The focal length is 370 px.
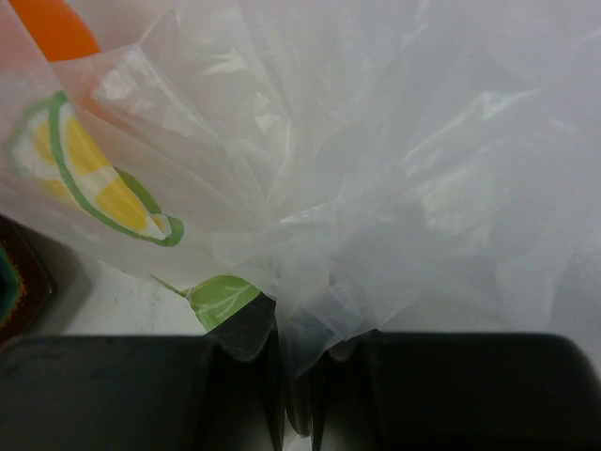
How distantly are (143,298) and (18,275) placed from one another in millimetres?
68

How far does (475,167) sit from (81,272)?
19.4 centimetres

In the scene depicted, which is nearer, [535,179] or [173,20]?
[535,179]

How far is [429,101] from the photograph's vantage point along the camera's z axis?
0.14 metres

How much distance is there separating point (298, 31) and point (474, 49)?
0.07 meters

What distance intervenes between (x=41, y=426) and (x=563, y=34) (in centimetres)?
16.7

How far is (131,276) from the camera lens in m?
0.18

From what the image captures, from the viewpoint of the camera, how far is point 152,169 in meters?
0.17

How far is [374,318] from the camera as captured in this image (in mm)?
138

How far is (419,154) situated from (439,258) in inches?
1.56

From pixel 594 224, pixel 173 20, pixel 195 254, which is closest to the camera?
pixel 594 224

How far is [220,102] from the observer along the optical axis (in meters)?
0.17

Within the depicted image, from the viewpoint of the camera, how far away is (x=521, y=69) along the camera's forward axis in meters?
0.13

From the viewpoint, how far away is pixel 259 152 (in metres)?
0.16

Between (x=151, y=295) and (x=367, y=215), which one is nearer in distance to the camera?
(x=367, y=215)

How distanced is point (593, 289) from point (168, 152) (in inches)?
6.71

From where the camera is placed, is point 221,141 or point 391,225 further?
point 221,141

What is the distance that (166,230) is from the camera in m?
0.15

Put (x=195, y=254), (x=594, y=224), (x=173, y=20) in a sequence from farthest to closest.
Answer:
(x=173, y=20)
(x=195, y=254)
(x=594, y=224)

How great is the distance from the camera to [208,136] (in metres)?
0.17

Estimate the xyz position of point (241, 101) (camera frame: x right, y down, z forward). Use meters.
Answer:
(-0.025, -0.056, 0.169)

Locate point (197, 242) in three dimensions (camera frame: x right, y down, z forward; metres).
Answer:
(-0.042, 0.008, 0.156)

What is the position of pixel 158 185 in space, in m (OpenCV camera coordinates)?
(-0.062, -0.017, 0.165)
